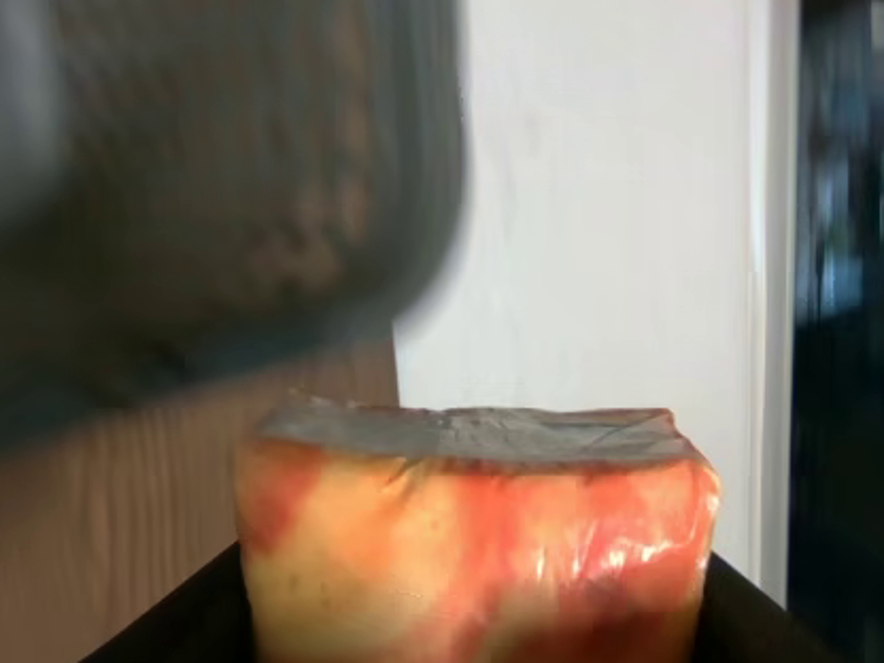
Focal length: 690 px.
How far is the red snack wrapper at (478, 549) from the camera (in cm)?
7.4
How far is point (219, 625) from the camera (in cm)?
7.3
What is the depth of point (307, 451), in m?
0.073
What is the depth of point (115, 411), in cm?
46.1
